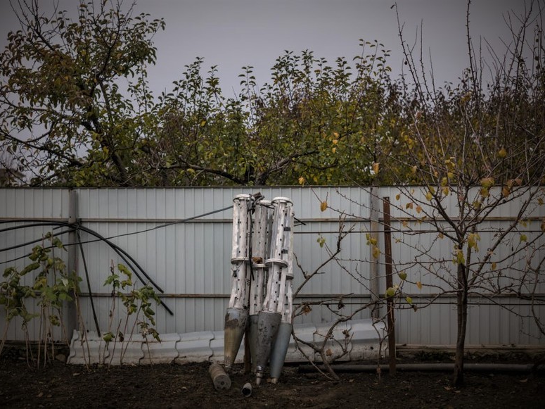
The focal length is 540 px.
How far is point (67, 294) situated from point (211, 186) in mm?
2131

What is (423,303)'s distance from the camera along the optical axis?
5640mm

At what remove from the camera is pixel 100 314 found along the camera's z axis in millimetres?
6721

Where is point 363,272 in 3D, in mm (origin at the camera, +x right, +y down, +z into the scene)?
(1126, 841, 6688)

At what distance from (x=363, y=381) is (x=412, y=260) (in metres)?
1.71

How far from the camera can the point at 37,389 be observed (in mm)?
5376

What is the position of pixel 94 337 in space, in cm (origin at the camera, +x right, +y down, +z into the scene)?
(-216, 161, 651)

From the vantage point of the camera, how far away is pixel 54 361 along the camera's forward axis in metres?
6.36

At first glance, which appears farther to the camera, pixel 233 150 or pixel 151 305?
pixel 233 150

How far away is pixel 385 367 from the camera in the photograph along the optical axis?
592 centimetres

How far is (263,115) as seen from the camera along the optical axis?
1080 cm

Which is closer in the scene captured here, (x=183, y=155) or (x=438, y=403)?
(x=438, y=403)

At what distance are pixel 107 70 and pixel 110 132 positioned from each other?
102 centimetres

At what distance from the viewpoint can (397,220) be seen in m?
6.58

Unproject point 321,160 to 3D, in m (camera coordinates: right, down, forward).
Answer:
(0.83, -0.75, 9.11)

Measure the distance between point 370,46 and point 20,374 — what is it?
25.5ft

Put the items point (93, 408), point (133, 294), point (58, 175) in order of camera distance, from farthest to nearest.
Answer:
1. point (58, 175)
2. point (133, 294)
3. point (93, 408)

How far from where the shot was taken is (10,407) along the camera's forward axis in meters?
4.92

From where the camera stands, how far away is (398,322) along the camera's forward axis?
6.58m

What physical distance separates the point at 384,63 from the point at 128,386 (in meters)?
7.45

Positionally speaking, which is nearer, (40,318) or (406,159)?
(40,318)

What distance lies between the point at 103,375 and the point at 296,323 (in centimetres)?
232

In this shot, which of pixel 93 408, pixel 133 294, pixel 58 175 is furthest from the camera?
pixel 58 175
